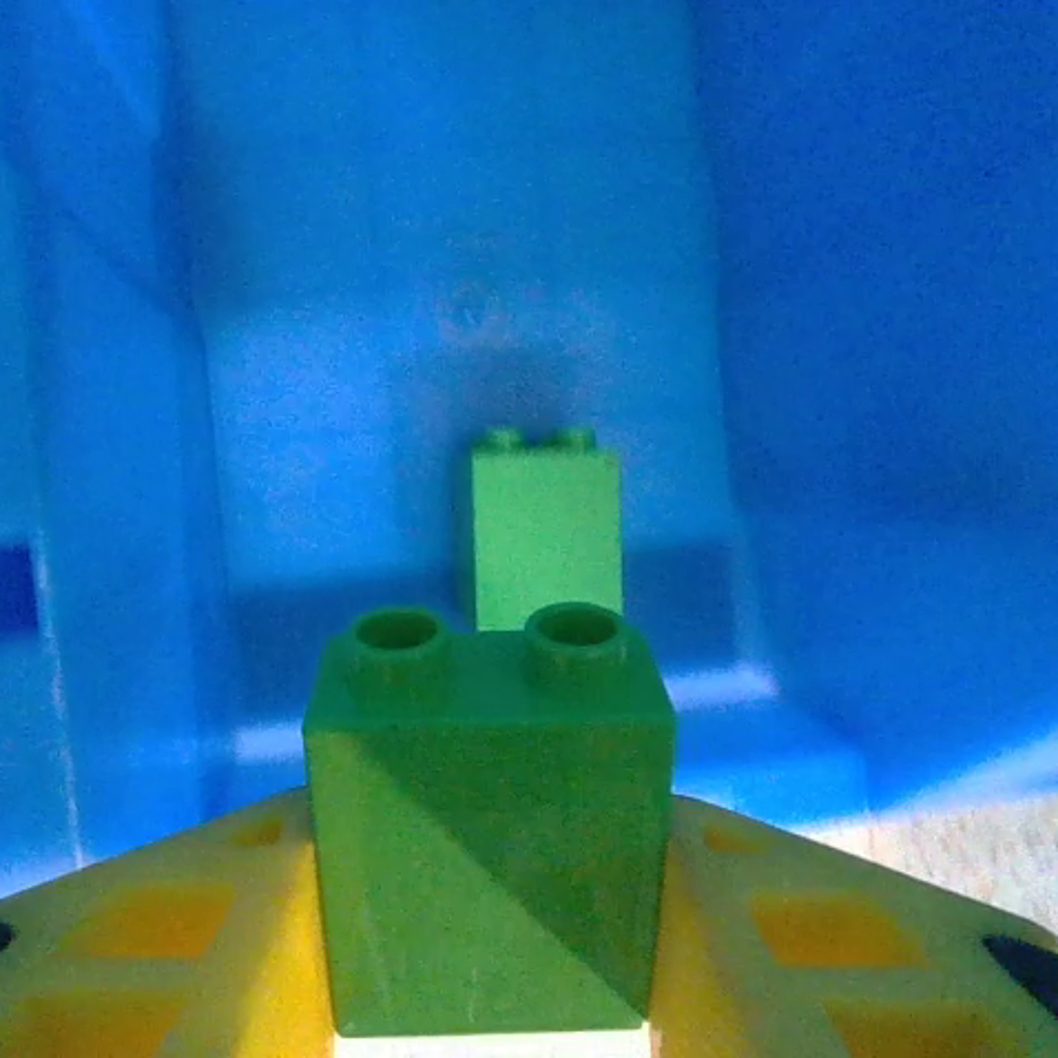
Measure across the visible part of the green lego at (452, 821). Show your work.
Physical span ≈ 3.1 cm
Edges: (315, 825), (667, 815)
Span in the image = √((667 − 315)² + (825 − 815)²) = 352 px
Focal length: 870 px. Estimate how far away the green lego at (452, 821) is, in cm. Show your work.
Depth = focal length × physical span ÷ span in the image = 870 × 3.1 ÷ 352 = 7.7 cm
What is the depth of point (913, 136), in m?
0.14
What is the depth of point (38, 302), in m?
0.10
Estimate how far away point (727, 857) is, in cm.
7.4
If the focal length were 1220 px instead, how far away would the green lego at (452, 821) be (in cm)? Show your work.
Depth = focal length × physical span ÷ span in the image = 1220 × 3.1 ÷ 352 = 10.7 cm
